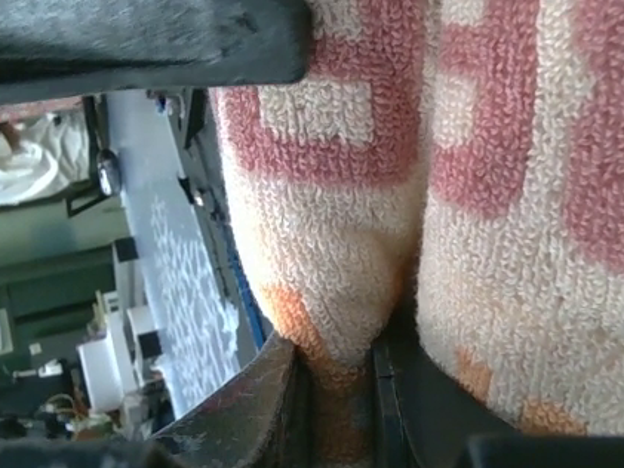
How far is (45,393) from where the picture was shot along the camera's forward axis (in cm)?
107.5

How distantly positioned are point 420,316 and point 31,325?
4859 mm

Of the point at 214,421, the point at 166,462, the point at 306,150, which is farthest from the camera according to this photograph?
the point at 306,150

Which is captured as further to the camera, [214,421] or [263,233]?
[263,233]

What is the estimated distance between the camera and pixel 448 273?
103 millimetres

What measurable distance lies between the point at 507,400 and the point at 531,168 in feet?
0.12

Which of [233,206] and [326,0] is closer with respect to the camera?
[326,0]

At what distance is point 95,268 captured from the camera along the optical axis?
4.55 metres

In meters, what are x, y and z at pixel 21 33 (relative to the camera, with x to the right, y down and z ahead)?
(-0.042, -0.029, 0.096)

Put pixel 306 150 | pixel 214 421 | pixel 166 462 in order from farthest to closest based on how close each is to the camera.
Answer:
pixel 306 150 → pixel 214 421 → pixel 166 462

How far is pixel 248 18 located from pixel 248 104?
0.02 m

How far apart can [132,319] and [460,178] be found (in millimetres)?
783

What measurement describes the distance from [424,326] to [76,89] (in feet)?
0.22

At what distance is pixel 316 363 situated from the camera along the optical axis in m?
0.12

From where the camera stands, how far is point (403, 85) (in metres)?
0.10

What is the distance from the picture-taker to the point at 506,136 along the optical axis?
0.09 m

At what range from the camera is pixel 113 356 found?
993 millimetres

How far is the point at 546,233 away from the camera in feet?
0.28

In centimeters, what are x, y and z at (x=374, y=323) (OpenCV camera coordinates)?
(1.2, 1.6, 11.7)

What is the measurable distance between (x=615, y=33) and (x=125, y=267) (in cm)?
78.5

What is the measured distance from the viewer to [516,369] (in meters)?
0.09

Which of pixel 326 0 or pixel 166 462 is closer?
pixel 166 462

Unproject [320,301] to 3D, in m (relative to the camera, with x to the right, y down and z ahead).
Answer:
(0.002, 0.012, 0.115)
